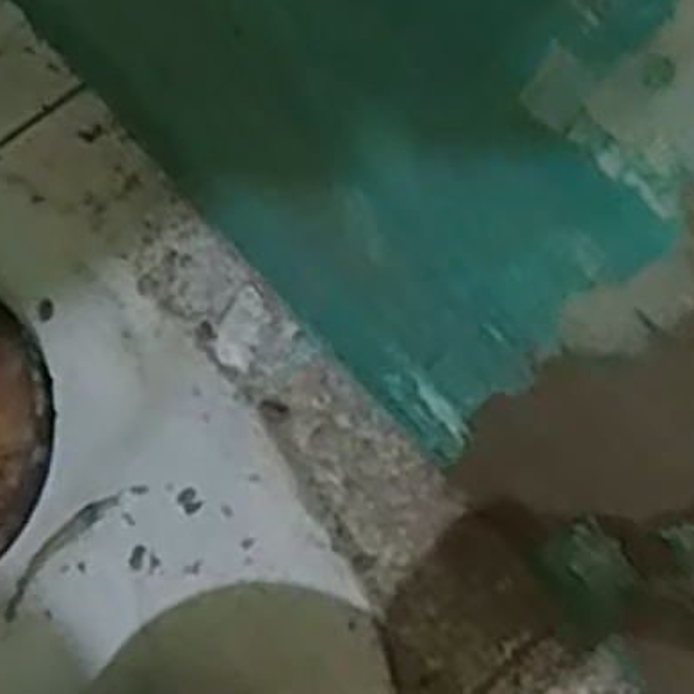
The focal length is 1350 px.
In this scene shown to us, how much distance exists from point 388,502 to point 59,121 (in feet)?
0.713

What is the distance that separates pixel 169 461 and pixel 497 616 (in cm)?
14.5

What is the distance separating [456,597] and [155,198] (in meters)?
0.209

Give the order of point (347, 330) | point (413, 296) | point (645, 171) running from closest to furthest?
point (645, 171)
point (413, 296)
point (347, 330)

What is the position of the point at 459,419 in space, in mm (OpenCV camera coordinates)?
(42, 27, 508)

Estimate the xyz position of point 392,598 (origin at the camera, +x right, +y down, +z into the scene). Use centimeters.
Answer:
(1.8, 10.0, 54.3)

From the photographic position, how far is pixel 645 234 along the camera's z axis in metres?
0.314

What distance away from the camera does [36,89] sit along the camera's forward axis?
1.908 ft

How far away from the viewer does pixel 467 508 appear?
555 mm

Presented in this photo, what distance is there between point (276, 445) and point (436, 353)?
0.342 feet

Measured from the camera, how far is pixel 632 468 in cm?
41.4

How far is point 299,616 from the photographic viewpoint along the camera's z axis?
536 millimetres

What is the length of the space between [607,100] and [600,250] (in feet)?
0.179

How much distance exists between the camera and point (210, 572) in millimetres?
536

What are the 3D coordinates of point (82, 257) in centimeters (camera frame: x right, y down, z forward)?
(-11.2, -3.8, 56.4)

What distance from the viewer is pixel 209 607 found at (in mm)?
531

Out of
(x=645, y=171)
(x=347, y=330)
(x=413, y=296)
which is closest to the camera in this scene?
(x=645, y=171)

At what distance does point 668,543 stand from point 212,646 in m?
0.190

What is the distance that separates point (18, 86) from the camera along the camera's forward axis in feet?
1.906

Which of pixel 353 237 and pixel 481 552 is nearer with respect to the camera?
pixel 353 237

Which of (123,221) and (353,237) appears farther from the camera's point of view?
(123,221)

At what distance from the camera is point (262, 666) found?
1.738ft
